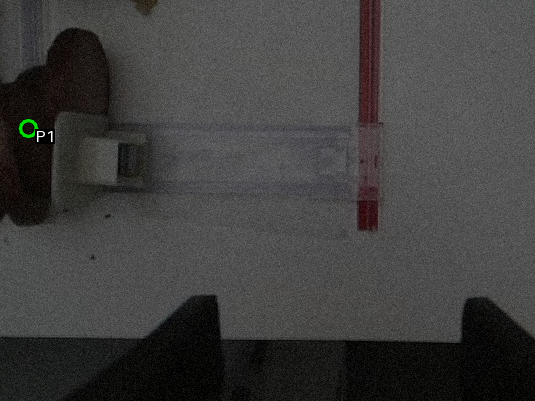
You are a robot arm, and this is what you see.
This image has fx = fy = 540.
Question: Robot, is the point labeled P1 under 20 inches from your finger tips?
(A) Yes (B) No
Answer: A

